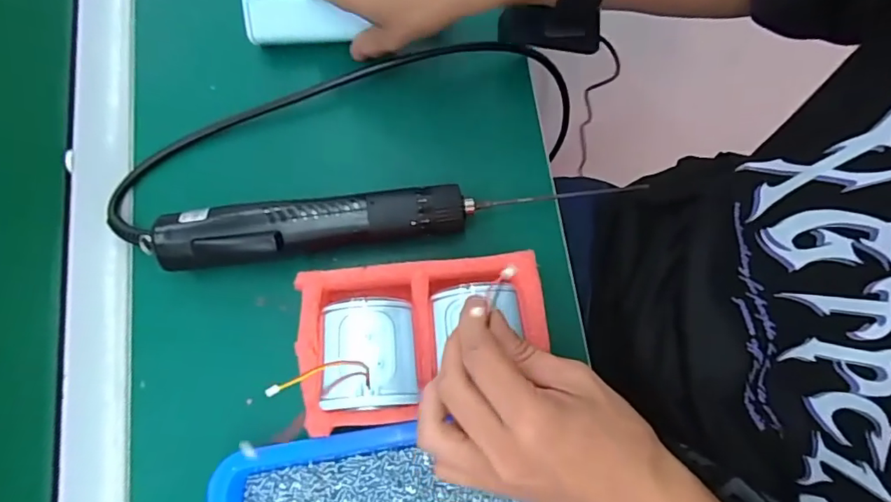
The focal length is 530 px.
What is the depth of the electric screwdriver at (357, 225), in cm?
35.0
